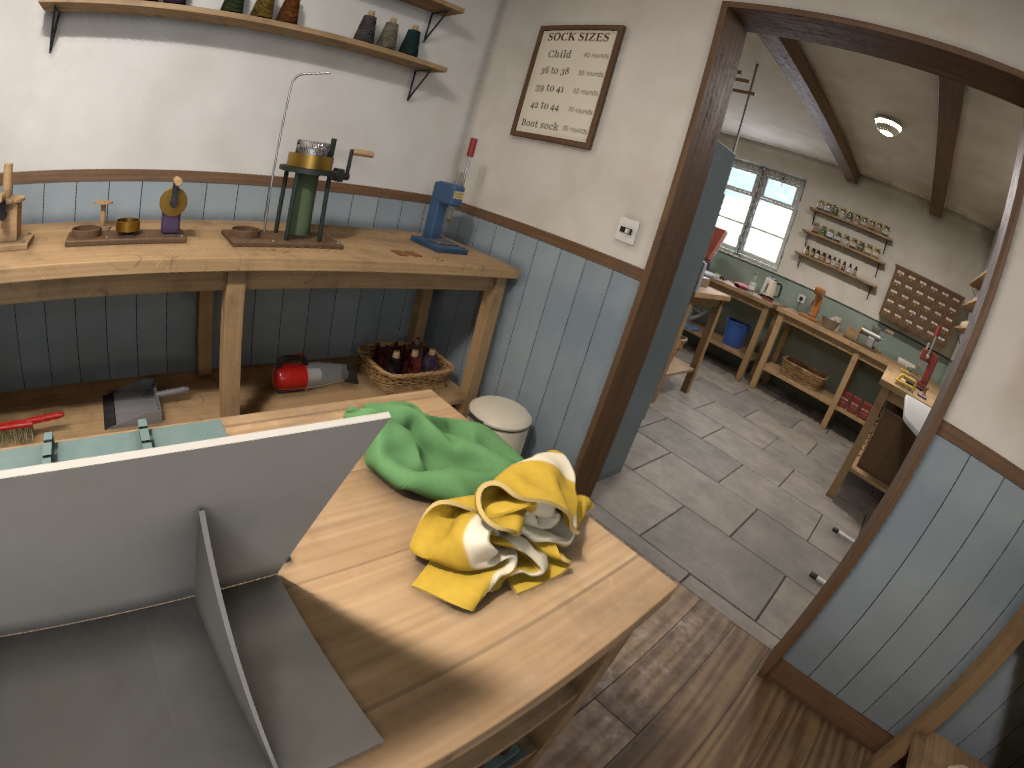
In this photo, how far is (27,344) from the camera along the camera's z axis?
4.074 feet

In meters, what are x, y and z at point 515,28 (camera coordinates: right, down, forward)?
(0.016, -1.615, 1.887)

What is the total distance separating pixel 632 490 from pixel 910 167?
3.604m

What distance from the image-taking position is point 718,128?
1490 mm

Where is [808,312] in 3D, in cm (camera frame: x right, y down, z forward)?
(291.5, -70.3, 431.6)

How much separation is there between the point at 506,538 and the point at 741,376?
4.793 meters

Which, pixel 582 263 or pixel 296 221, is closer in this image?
pixel 296 221

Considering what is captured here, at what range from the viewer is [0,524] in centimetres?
12.2

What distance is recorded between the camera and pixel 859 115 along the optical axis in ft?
8.367

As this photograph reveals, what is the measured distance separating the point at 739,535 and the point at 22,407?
10.107 ft

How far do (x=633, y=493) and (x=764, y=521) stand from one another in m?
0.780

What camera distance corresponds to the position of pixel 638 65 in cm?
151.3

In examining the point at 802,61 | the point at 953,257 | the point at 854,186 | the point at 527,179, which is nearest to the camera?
the point at 527,179

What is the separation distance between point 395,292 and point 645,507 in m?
1.572

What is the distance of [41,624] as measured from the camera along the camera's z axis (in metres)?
0.239

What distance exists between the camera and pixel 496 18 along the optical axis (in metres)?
1.943

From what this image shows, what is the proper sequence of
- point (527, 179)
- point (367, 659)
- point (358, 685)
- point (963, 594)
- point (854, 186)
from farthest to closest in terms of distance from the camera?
point (854, 186), point (527, 179), point (963, 594), point (367, 659), point (358, 685)

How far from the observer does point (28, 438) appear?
1.075 m

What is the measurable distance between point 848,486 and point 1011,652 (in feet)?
8.463

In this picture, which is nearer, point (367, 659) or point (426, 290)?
point (367, 659)

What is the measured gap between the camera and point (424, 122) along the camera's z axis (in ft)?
6.617

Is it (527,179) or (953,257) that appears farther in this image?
(953,257)

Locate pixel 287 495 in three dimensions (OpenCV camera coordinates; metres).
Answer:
(-0.121, 0.060, 0.247)
